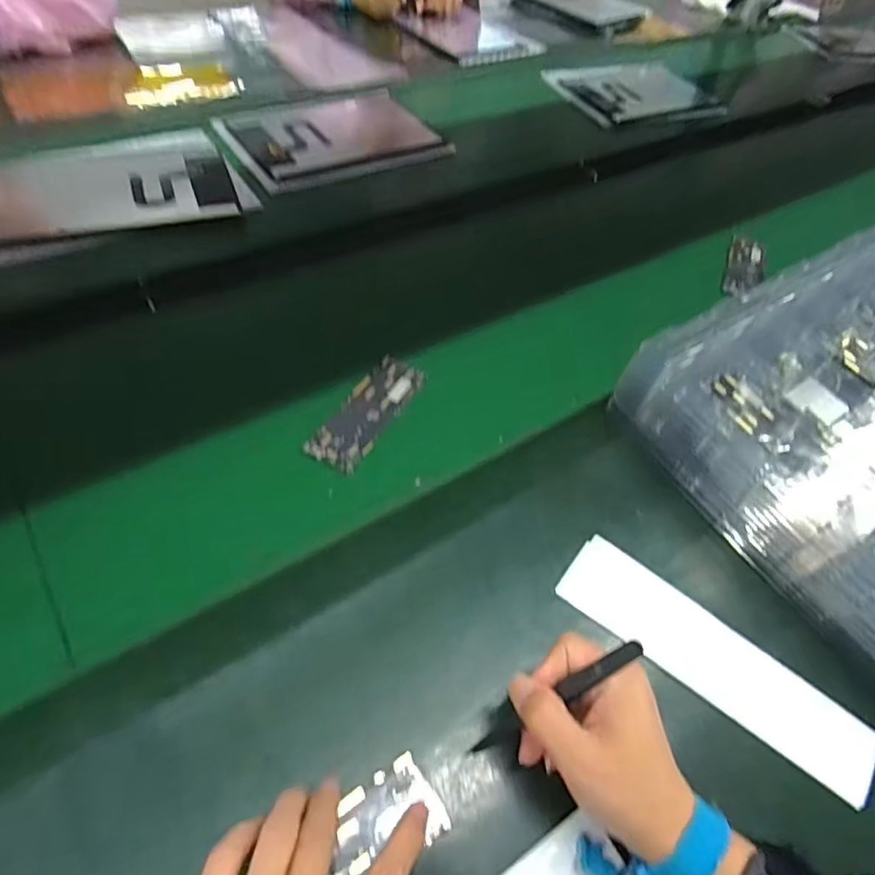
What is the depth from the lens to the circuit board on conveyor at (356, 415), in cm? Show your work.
Edge pixels: (406, 362), (321, 463)
True span across the line of sight ≈ 10.8 cm
Apparent span = √((406 - 321)² + (463 - 362)²) = 132 px
Focal length ≈ 580 px
Distance from the camera = focal length × true span / apparent span = 580 × 10.8 / 132 = 47.5 cm
